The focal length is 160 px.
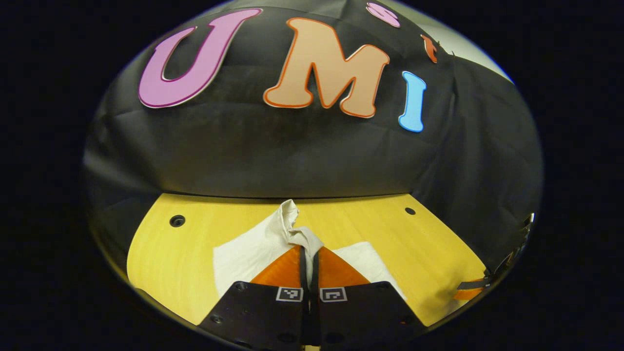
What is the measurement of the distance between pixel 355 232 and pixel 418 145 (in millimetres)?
473

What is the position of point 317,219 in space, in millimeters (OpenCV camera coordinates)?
(16, 139, 453)

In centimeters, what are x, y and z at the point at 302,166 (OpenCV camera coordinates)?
(-2.7, -3.8, 42.9)

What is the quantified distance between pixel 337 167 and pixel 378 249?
30.1 centimetres

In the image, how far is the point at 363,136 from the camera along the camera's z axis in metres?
0.424

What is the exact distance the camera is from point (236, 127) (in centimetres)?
30.4

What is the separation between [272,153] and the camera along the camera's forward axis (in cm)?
37.8

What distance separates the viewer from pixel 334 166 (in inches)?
18.12

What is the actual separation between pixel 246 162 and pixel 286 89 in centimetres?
22.1

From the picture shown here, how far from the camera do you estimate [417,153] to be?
0.550 m

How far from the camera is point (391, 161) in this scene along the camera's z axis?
0.521 meters

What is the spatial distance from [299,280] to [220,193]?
0.427 metres

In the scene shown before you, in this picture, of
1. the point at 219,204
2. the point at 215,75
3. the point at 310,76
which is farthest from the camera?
the point at 219,204

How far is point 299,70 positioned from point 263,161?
266 mm

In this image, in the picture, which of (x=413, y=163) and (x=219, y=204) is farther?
(x=413, y=163)

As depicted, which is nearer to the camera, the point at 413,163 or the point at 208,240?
the point at 208,240

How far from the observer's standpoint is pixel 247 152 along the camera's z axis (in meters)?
0.354

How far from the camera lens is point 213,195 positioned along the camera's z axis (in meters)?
0.433

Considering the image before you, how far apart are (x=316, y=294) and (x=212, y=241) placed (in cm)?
35.0

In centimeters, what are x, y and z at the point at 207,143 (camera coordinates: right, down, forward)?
(-24.7, -9.5, 30.3)

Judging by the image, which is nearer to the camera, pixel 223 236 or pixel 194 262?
pixel 194 262

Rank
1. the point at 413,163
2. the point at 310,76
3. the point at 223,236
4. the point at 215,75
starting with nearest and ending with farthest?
the point at 215,75
the point at 310,76
the point at 223,236
the point at 413,163

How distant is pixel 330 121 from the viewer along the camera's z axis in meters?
0.366
